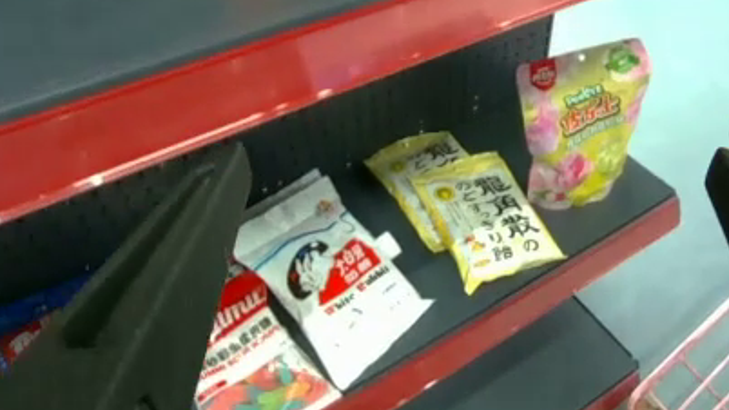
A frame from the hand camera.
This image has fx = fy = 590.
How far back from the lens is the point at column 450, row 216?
Looks like 72.8 cm.

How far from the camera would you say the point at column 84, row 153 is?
I'd estimate 30.5 cm.

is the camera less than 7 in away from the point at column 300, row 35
No.

